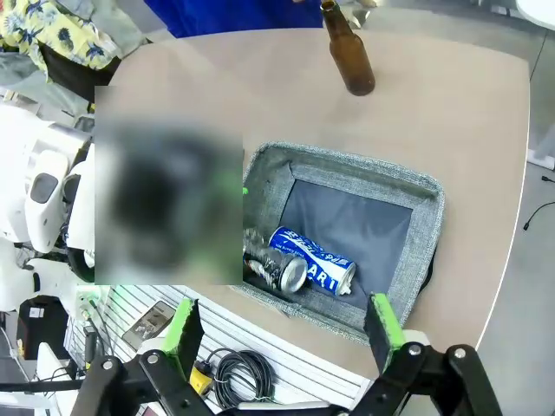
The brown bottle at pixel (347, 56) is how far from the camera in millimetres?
It's about 421 mm away.
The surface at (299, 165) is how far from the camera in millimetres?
It's about 516 mm away.
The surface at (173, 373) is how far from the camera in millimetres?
It's about 88 mm away.
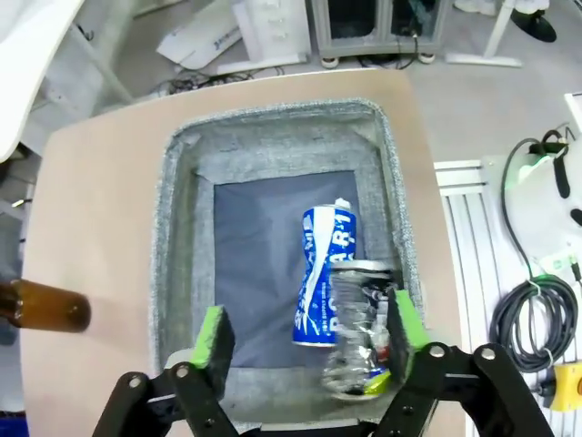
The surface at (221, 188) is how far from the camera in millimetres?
It's about 370 mm away.
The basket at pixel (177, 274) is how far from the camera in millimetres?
It's about 309 mm away.
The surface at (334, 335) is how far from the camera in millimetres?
It's about 258 mm away.
